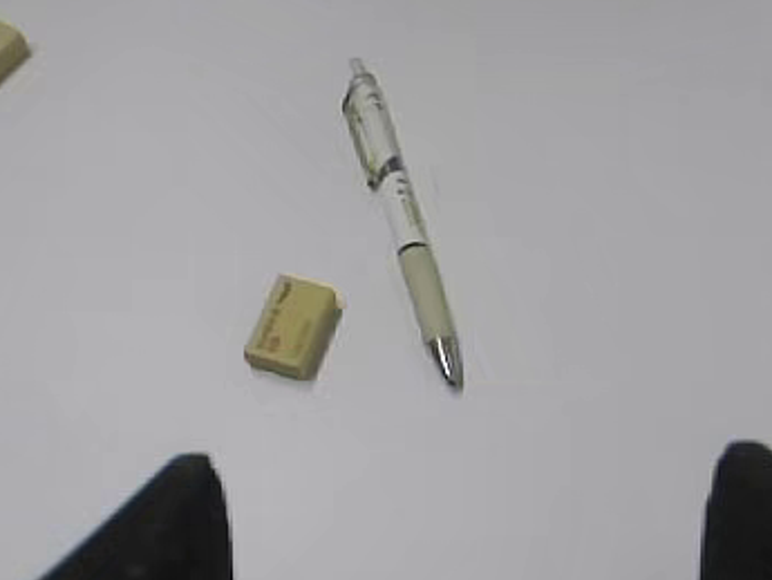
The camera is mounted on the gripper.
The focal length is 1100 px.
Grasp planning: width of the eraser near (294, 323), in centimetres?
Approximately 2.5 centimetres.

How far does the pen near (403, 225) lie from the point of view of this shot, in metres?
Looks like 0.395 metres.

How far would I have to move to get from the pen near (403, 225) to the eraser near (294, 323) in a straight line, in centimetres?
Around 5.5 centimetres.

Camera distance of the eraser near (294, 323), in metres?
It's roughly 0.370 metres from the lens.

